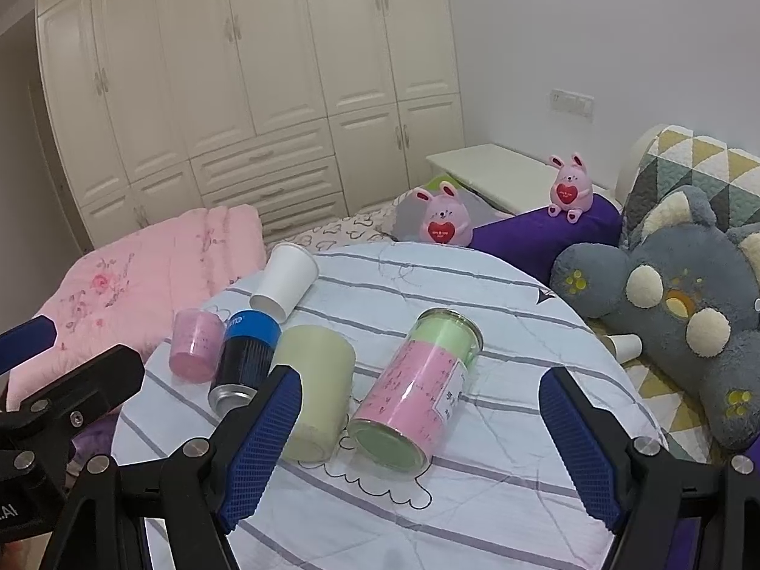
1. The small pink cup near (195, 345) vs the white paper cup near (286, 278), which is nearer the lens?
That would be the small pink cup.
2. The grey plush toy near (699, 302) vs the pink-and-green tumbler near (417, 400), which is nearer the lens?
That would be the pink-and-green tumbler.
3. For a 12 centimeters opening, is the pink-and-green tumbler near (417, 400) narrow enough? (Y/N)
Y
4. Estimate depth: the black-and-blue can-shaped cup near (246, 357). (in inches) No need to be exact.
That's 13 inches.
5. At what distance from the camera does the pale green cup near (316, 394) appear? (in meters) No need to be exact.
I'd estimate 0.28 meters.
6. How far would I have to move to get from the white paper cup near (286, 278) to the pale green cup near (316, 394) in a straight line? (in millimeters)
~204 millimeters
